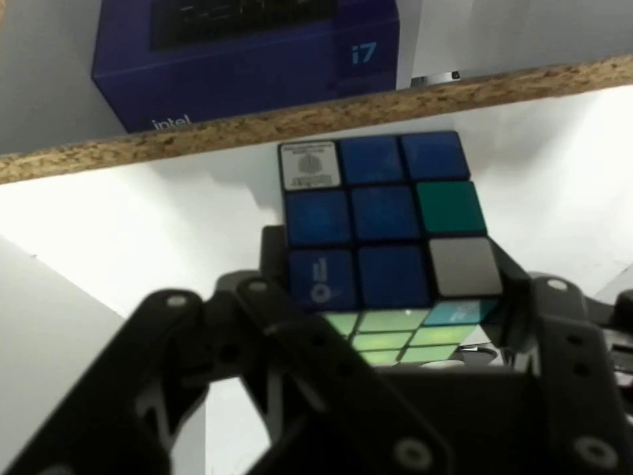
further back: the cube located at (386, 214) or the board located at (129, 224): the board
the spot at pixel (345, 325) camera distance: 5.5 in
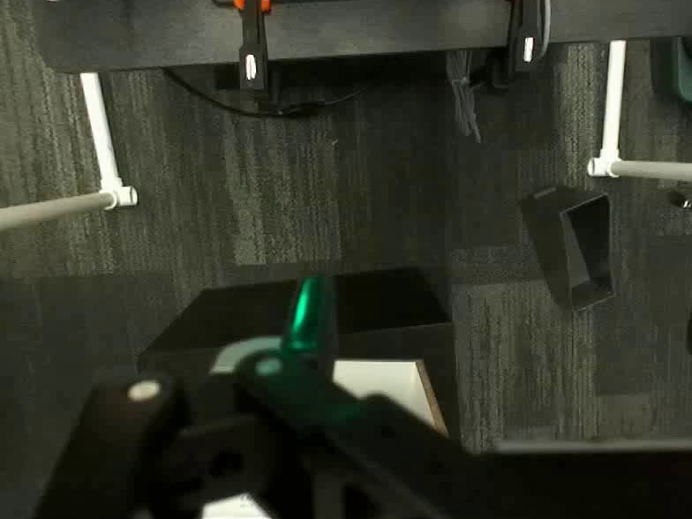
further back: the spot at pixel (109, 505) or the black table located at (392, 32): the black table located at (392, 32)
the spot at pixel (23, 289) camera distance: 64.3 in
